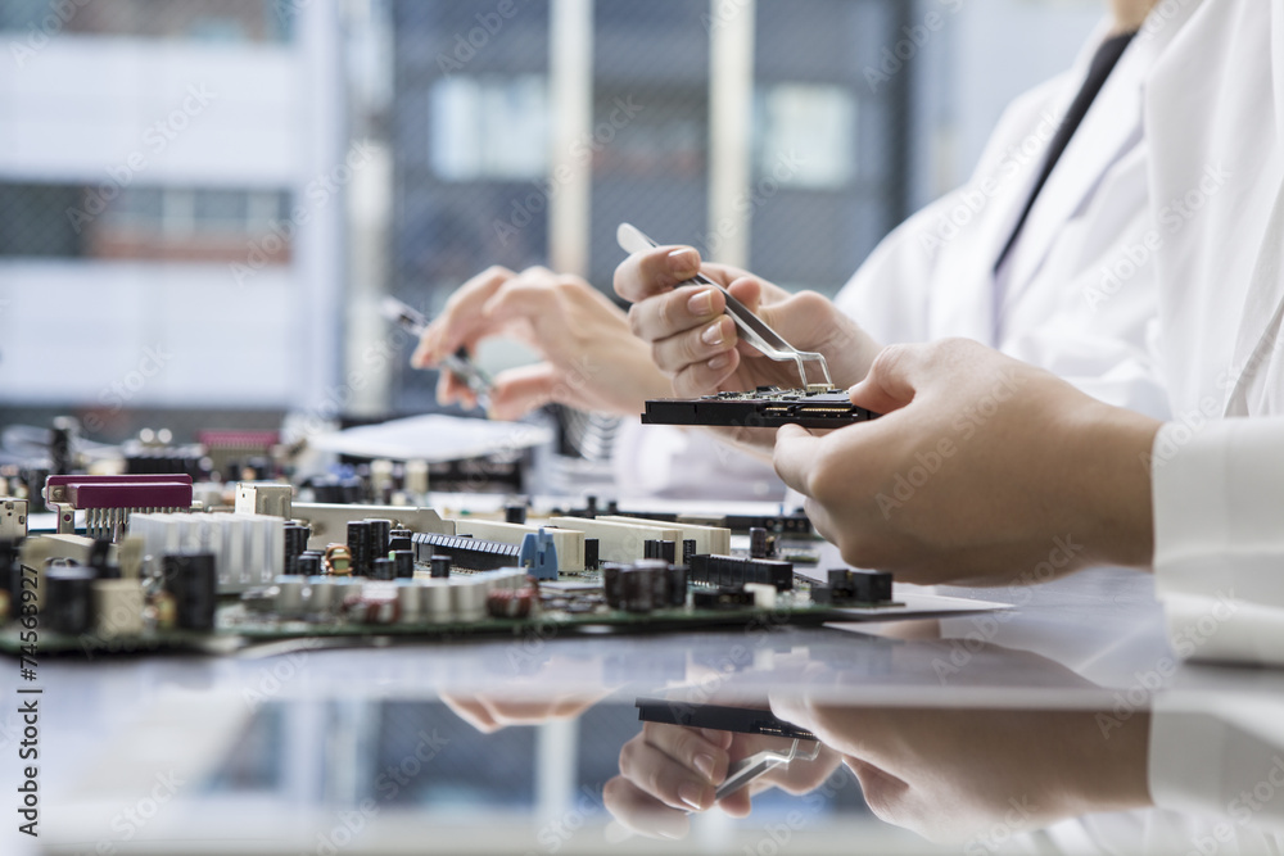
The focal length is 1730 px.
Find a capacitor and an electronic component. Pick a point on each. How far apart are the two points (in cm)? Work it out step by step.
Capacitor: at (193, 588), depth ≈ 50.8 cm
Electronic component: at (760, 410), depth ≈ 63.1 cm
Difference in the image plane ≈ 18.3 cm
Depth difference = 63.1 - 50.8 = 12.3 cm
Distance = sqrt(difference in the image plane^2 + depth difference^2) = sqrt(18.3^2 + 12.3^2) = 22.0 cm
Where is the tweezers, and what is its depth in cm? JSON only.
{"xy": [736, 311], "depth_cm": 75.5}
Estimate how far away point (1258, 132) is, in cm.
75.1
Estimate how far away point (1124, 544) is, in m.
0.551
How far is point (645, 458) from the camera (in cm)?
108.7
